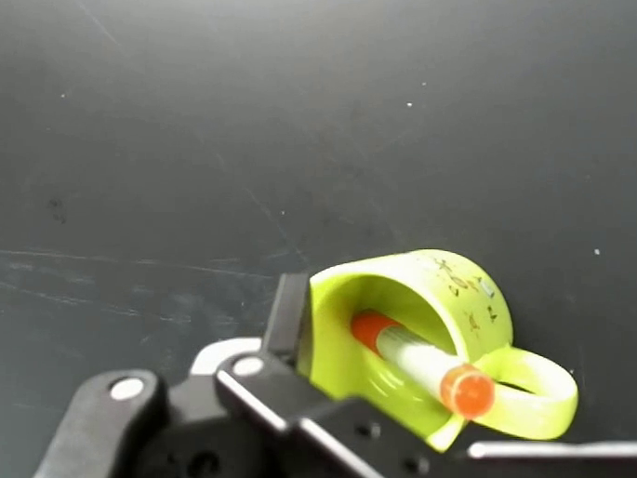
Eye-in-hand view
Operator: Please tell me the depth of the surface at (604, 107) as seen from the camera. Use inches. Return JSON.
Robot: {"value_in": 12.4}
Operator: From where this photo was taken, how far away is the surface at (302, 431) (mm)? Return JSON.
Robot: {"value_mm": 92}
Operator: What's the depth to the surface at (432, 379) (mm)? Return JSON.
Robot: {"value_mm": 237}
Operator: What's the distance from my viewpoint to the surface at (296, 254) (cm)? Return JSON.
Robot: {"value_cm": 39.4}
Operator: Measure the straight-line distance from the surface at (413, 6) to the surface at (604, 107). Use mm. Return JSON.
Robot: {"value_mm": 112}
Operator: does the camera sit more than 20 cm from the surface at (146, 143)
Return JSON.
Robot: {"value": true}
